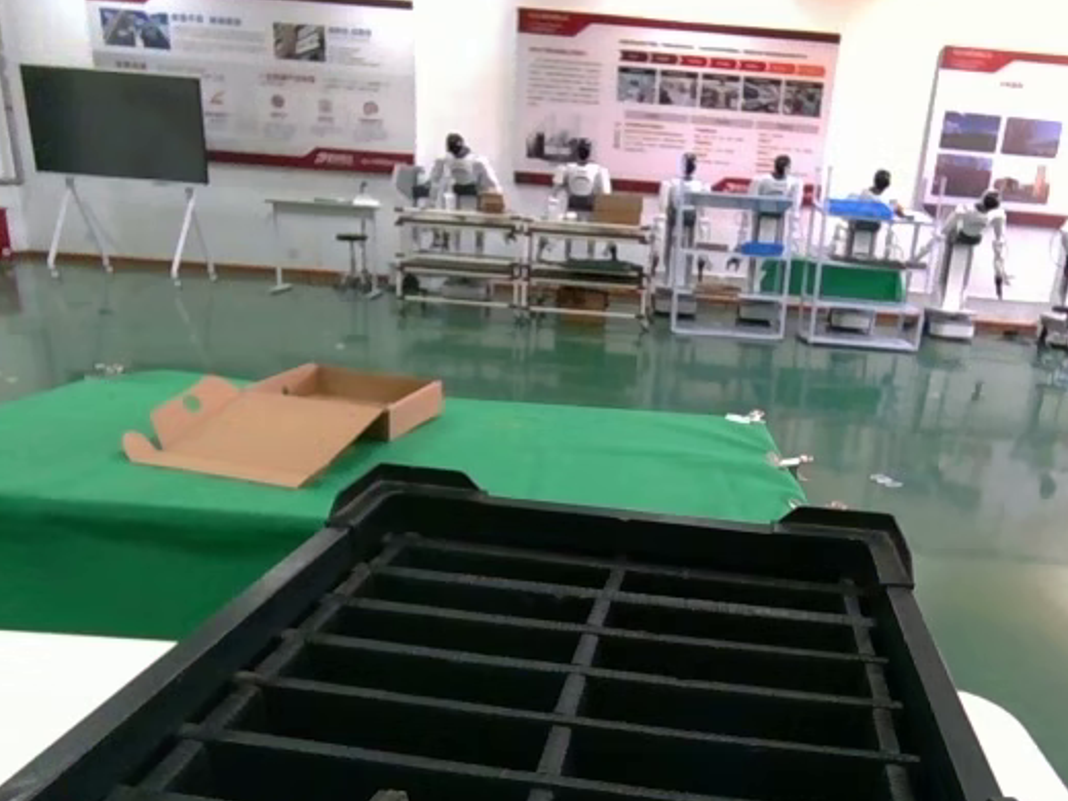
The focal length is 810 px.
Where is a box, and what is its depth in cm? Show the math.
Position in the image: (417, 393)
Edges: (249, 389), (440, 414)
Span in pixels = sqrt((440 - 249)**2 + (414 - 389)**2) = 193 px
True span ~ 28.8 cm
Distance from the camera = focal length * true span / span in pixels = 810 * 28.8 / 193 = 120.9 cm
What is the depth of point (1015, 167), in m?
7.39
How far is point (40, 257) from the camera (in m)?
7.25
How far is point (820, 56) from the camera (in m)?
7.12
